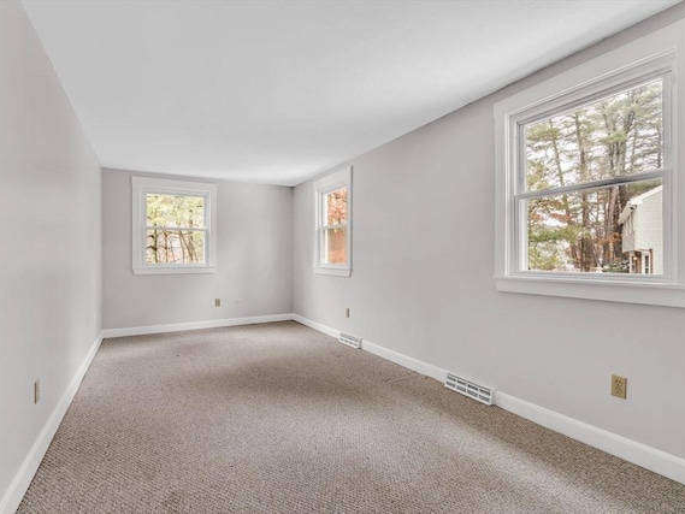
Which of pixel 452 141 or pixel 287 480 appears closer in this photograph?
pixel 287 480

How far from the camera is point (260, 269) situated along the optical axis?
587 centimetres

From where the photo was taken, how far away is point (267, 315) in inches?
233

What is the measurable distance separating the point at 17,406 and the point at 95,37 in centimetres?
189

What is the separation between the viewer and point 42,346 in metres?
2.04

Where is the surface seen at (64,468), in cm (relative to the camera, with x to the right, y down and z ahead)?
(-140, 106, 188)

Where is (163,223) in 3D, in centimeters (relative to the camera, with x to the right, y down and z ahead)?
(-253, -48, 526)

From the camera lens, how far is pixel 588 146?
7.31 feet

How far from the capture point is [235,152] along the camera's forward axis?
418cm

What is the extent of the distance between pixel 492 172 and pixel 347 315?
252 cm

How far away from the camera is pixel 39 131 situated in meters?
1.99

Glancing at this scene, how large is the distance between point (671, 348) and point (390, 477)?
4.93ft

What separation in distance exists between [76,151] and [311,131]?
6.46 ft

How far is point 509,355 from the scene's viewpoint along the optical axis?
8.49ft

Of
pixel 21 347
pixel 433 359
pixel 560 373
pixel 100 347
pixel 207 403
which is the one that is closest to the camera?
pixel 21 347

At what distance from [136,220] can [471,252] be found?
4327mm

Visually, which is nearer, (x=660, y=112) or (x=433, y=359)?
(x=660, y=112)

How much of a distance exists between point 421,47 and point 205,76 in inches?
55.1

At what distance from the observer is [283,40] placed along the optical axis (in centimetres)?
206

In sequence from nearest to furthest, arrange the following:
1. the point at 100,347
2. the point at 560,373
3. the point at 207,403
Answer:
the point at 560,373
the point at 207,403
the point at 100,347

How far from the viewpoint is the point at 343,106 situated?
2.96 metres

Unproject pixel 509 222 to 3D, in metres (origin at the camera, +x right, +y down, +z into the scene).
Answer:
(1.18, -0.25, 2.61)
